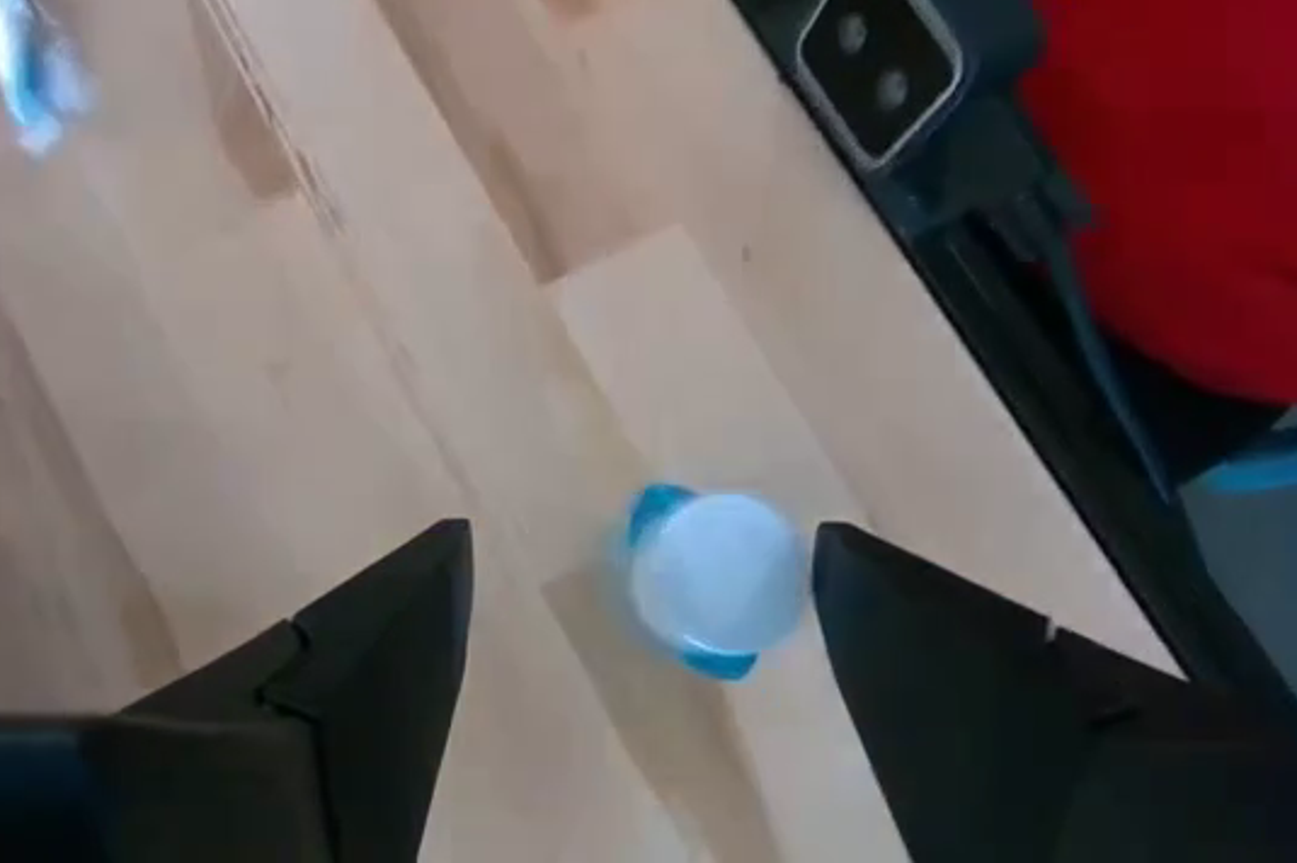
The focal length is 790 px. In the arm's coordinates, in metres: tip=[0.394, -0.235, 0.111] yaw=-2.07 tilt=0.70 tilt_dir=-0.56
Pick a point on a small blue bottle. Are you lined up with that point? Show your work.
Small blue bottle: at (716, 580)
Where the gripper would land if it went straight down: (593, 637)
Gap right in the picture ≈ 0.013 m
Gap up in the picture ≈ 0.000 m
Picture right, in the arm's axes = (cos(yaw), sin(yaw)) = (cos(-2.07), sin(-2.07)) = (-0.479, -0.878)
Picture up, in the arm's axes = (-sin(yaw), cos(yaw)) = (0.878, -0.479)
Move = gap right * picture right + gap up * picture up = 0.013 * (-0.479, -0.878) + 0.000 * (0.878, -0.479) = (-0.006, -0.011) m
Goal = tip + move = (0.394, -0.235) + (-0.006, -0.011) = (0.388, -0.246) m
Distance to move = sqrt((-0.006)^2 + (-0.011)^2) = 0.013 m
Lined up (within 0.02 m)? 0.013 < 0.02, so yes
